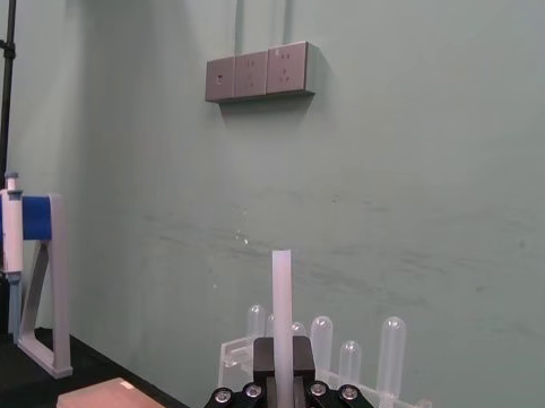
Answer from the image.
depth from camera for point (339, 274)
I need it in inches.

The depth is 30.9 inches.

Could you work out the distance between point (97, 34) and point (339, 274), in inches?

That's roughly 42.9 inches.

camera to point (228, 83) distance pls
I need it in inches.

36.2 inches from the camera.

Camera-to-point (97, 34) range, in inches?

Depth: 53.3 inches.

Estimate the camera's range to point (299, 206). I need it in inches.

I'd estimate 33.2 inches.

Estimate the distance that separates point (378, 105) and point (228, 83). I need it in inches.

Roughly 13.1 inches in a straight line.

Does point (443, 157) fall at a range of less than 40 inches from the camera? Yes or no?

Yes

farther from camera: point (378, 105) or point (127, 329)?

It would be point (127, 329).

